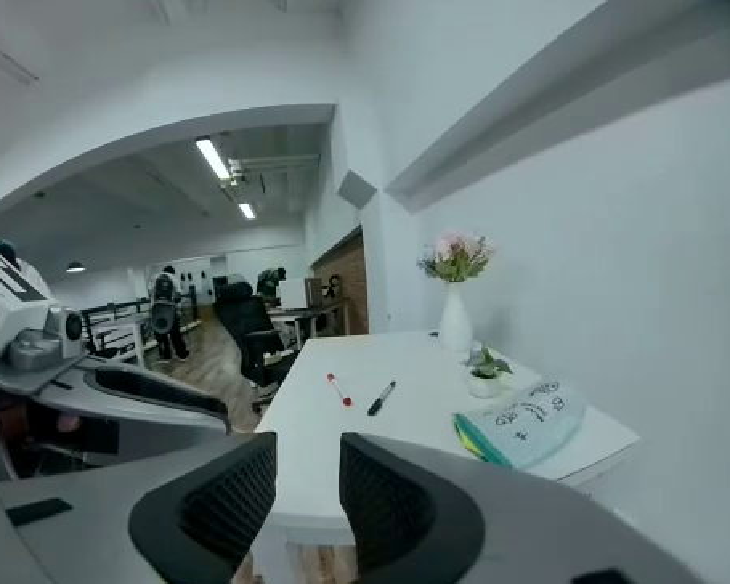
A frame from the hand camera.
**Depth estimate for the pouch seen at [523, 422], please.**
approximately 27.9 centimetres

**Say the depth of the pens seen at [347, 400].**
approximately 43.3 centimetres

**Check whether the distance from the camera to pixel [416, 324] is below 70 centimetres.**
no

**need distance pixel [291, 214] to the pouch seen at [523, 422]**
approximately 502.8 centimetres

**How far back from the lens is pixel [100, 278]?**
approximately 295.0 centimetres

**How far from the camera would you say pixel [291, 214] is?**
approximately 468.4 centimetres

